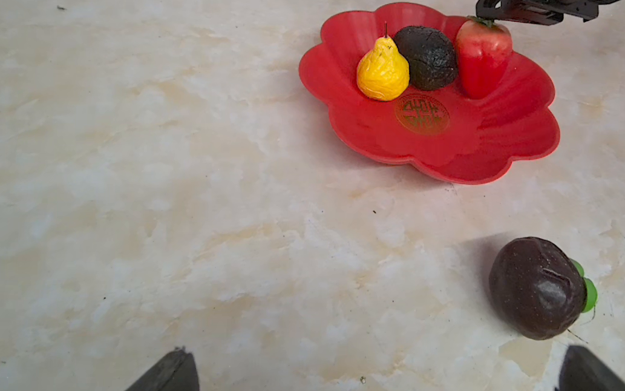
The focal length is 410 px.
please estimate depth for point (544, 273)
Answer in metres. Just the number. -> 0.250
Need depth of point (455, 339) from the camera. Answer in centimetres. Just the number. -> 28.3
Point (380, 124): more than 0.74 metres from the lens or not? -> no
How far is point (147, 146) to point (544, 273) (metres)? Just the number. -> 0.326
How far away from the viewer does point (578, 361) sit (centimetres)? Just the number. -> 8.5
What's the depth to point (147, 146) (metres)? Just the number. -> 0.372
